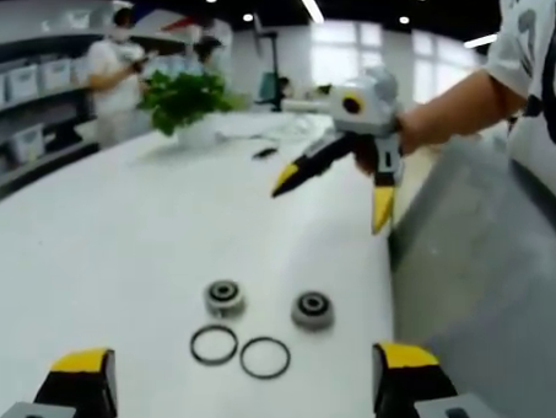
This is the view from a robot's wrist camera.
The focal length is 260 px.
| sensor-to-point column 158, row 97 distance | 74 centimeters |
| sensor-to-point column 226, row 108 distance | 84 centimeters |
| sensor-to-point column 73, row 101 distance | 189 centimeters |
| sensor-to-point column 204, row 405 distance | 16 centimeters |
